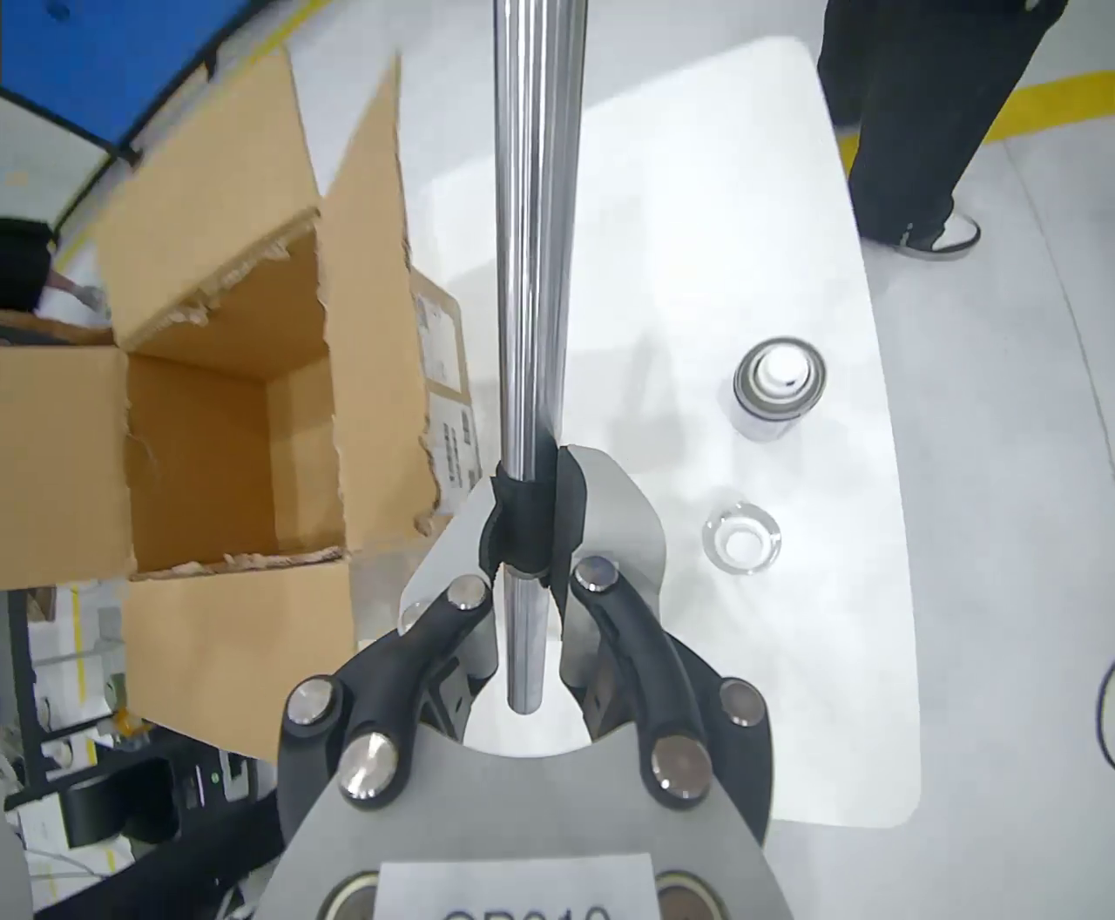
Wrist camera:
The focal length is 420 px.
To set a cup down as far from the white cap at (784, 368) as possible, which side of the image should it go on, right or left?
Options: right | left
left
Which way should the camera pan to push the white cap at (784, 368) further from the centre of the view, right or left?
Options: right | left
left
